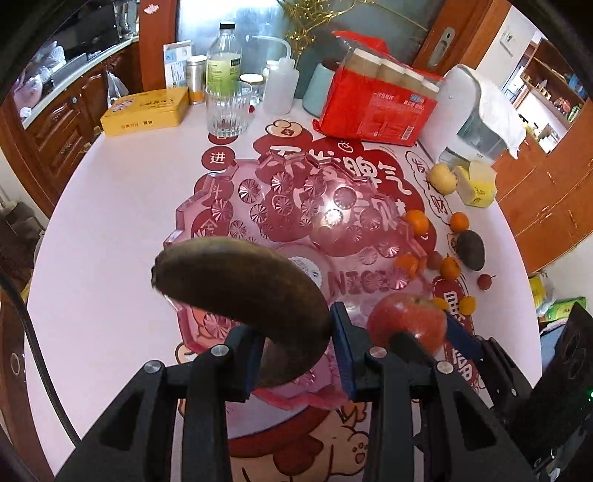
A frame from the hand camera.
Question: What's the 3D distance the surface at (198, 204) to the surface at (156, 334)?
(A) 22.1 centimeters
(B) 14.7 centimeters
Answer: (B)

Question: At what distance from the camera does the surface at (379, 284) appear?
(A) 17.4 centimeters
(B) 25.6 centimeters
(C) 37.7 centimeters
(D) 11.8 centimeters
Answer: (B)

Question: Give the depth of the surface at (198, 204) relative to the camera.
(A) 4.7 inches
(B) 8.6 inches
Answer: (B)

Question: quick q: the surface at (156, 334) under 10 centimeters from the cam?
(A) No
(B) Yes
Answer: (A)

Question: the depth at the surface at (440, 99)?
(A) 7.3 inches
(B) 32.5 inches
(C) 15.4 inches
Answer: (C)

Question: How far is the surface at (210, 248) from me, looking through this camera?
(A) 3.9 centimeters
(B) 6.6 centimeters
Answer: (B)

